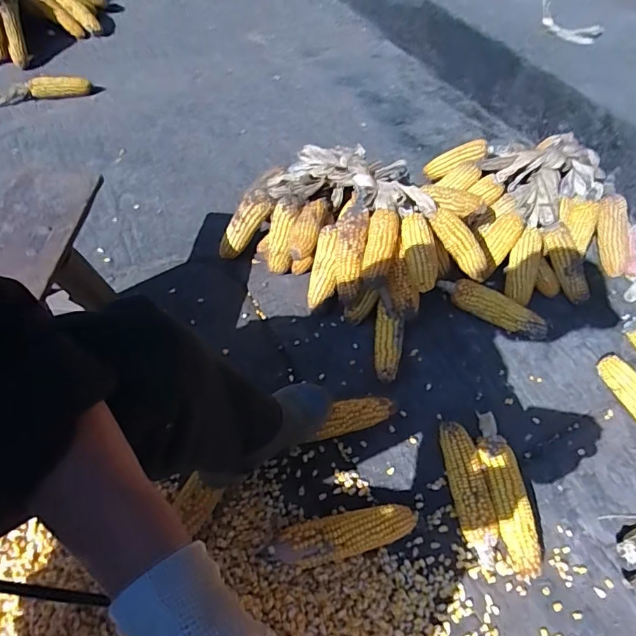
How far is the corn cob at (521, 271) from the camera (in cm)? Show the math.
Edges: (535, 227), (516, 302)
True size ≈ 16.2 cm
Size in pixels = √((535 − 516)² + (302 − 227)²) = 77 px
Focal length ≈ 450 px
Depth = focal length × true size ÷ size in pixels = 450 × 16.2 ÷ 77 = 94.7 cm
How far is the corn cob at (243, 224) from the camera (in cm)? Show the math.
Edges: (266, 192), (220, 256)
True size ≈ 16.4 cm
Size in pixels = √((266 − 220)² + (256 − 192)²) = 79 px
Depth = focal length × true size ÷ size in pixels = 450 × 16.4 ÷ 79 = 93.4 cm
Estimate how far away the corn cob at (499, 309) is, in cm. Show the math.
Edges: (438, 281), (546, 333)
True size ≈ 24.2 cm
Size in pixels = √((546 − 438)² + (333 − 281)²) = 120 px
Depth = focal length × true size ÷ size in pixels = 450 × 24.2 ÷ 120 = 90.8 cm
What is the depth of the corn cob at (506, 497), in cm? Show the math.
Edges: (492, 436), (531, 577)
True size ≈ 22.6 cm
Size in pixels = √((531 − 492)² + (577 − 436)²) = 146 px
Depth = focal length × true size ÷ size in pixels = 450 × 22.6 ÷ 146 = 69.7 cm
